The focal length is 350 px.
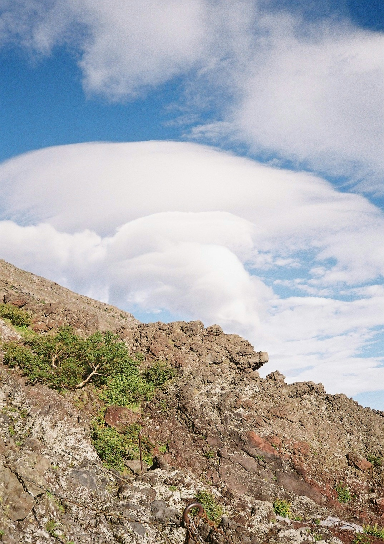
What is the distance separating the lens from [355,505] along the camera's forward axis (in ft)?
57.0

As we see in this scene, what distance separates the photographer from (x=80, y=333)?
2519 centimetres

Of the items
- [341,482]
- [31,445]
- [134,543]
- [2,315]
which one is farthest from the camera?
[2,315]

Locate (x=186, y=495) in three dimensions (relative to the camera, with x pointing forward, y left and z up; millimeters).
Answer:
(15641, 247, -9966)

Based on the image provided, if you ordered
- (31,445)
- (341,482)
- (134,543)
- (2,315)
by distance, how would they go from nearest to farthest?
(134,543)
(31,445)
(341,482)
(2,315)

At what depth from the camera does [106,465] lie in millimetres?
16688

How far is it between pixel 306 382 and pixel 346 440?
13.2 ft

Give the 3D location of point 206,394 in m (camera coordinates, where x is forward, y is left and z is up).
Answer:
(21.53, -0.92, -7.53)

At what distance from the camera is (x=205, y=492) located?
643 inches

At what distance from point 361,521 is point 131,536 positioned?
11002mm

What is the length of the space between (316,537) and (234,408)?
7130 millimetres

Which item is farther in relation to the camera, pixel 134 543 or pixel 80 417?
pixel 80 417

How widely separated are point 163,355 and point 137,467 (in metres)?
7.98

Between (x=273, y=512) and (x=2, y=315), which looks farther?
(x=2, y=315)

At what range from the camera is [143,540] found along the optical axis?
42.8 ft

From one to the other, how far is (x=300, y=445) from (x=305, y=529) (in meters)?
4.25

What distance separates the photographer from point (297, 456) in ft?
61.4

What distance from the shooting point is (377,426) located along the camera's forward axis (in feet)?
68.9

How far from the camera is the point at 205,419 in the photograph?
20156mm

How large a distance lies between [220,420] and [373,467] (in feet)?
27.9

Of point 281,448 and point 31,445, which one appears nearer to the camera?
point 31,445

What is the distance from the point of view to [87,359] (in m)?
21.6

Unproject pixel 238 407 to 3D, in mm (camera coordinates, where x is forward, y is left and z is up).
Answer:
(20641, -2724, -7998)
